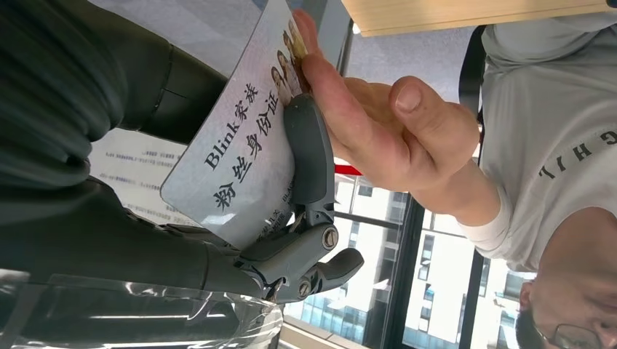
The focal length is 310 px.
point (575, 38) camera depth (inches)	22.0
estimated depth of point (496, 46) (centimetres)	70.2
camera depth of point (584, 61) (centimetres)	58.5
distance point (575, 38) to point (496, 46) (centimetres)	16.0
